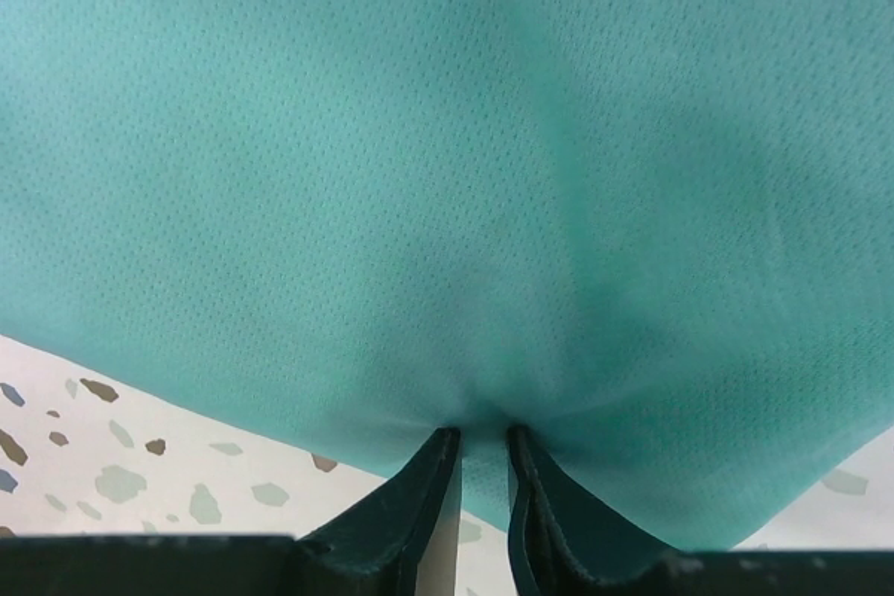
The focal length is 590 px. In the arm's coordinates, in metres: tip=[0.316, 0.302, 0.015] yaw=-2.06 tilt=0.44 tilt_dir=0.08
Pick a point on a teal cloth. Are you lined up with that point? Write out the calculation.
Teal cloth: at (644, 231)
Spot straight below the gripper: (483, 437)
Offset right in the picture ≈ 0.033 m
Offset up in the picture ≈ 0.057 m
Picture right, in the arm's axes = (cos(yaw), sin(yaw)) = (cos(-2.06), sin(-2.06)) = (-0.470, -0.883)
Picture up, in the arm's axes = (-sin(yaw), cos(yaw)) = (0.883, -0.470)
Move = offset right × picture right + offset up × picture up = 0.033 × (-0.470, -0.883) + 0.057 × (0.883, -0.470) = (0.035, -0.056) m
Goal = tip + move = (0.316, 0.302) + (0.035, -0.056) = (0.351, 0.246) m
Distance to move = √(0.035² + (-0.056)²) = 0.066 m
Lined up (within 0.02 m)? 0.066 ≥ 0.02, so no
